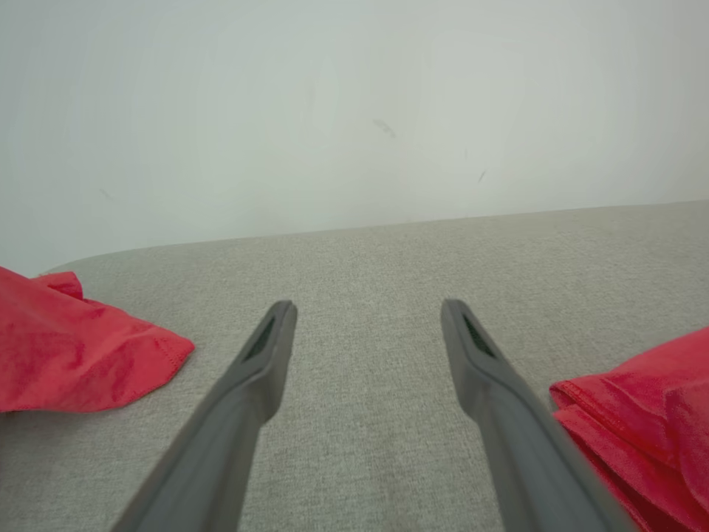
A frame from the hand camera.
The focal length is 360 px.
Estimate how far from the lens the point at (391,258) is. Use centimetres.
Roughly 33.9 cm.
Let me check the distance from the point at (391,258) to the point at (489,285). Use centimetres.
About 9.2 cm apart.
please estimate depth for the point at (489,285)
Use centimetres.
I'd estimate 28.8 cm.
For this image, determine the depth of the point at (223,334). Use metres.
Its depth is about 0.257 m.
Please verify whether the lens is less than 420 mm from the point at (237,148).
no
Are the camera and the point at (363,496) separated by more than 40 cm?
no
